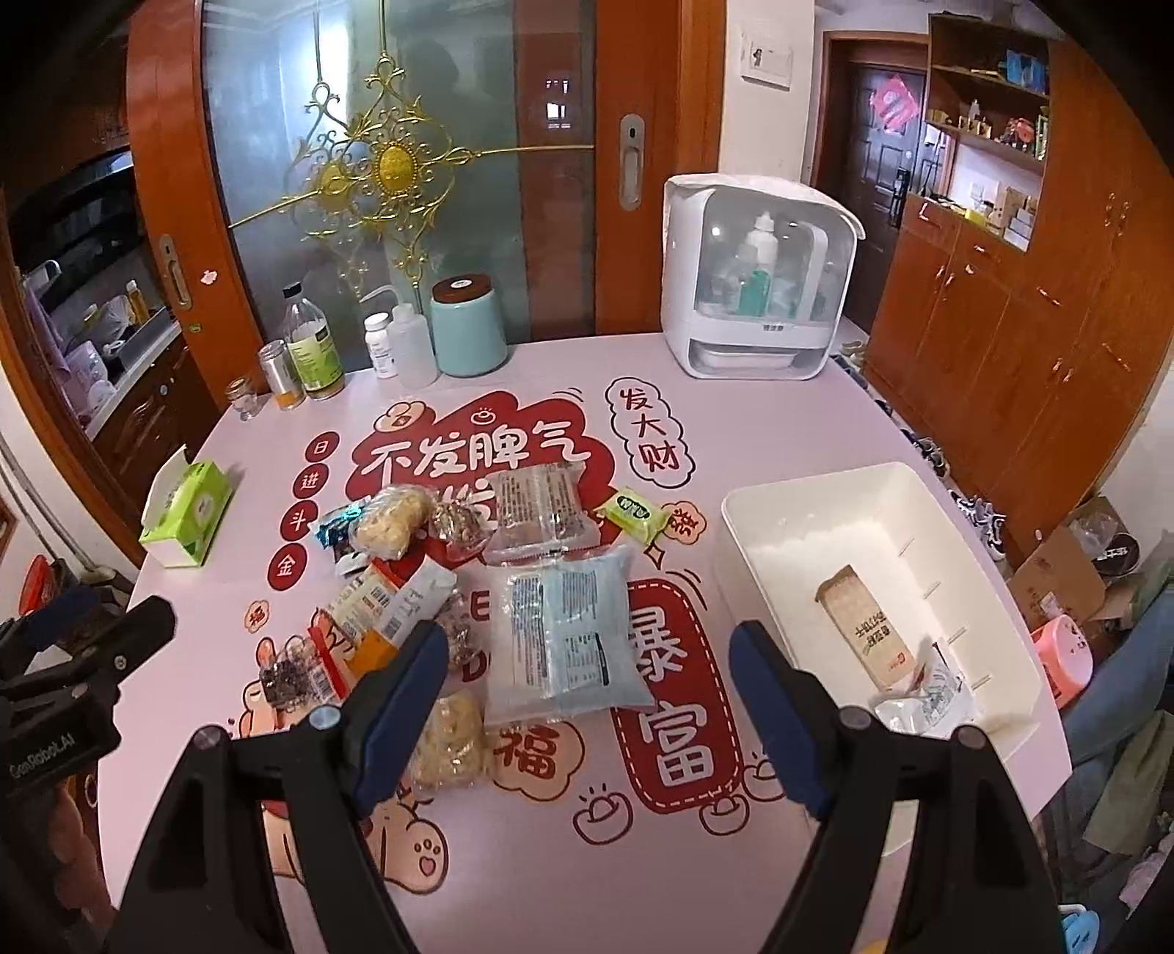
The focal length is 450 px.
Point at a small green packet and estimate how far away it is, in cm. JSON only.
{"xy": [635, 512], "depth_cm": 43.6}
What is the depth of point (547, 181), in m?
0.539
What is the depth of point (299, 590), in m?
0.386
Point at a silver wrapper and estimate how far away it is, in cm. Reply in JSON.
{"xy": [925, 698], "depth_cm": 26.1}
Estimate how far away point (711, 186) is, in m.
0.424
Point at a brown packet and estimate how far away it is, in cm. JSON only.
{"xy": [870, 632], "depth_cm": 33.9}
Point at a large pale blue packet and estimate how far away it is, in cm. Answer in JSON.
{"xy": [566, 639], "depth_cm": 32.9}
